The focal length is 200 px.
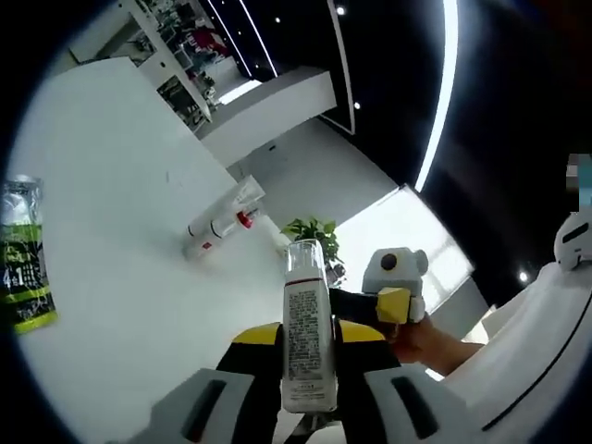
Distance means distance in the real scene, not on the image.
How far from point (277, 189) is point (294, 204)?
44.1 cm

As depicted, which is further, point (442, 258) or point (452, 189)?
point (442, 258)

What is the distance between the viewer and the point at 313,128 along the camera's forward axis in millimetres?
3430

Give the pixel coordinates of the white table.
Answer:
(111, 185)

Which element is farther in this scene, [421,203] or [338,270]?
[421,203]

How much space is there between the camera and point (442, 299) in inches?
79.50

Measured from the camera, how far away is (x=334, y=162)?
3.051 metres

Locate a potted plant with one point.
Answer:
(315,234)

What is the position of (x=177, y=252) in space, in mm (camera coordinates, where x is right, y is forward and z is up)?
(-225, 292, -30)

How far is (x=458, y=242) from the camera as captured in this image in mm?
2191

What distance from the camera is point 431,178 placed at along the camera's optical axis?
227.0 centimetres

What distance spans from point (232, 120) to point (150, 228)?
2.501m

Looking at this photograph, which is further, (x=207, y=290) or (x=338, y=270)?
(x=338, y=270)

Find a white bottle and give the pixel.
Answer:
[309,345]

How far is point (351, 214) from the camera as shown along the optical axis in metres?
2.708

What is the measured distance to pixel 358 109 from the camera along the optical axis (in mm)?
2533

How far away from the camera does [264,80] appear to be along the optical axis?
4.126 m

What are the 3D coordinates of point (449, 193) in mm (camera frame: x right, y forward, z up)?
(1990, 2122, 566)

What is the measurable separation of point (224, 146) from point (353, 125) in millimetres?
2099

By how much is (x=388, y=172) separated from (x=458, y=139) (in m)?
1.391
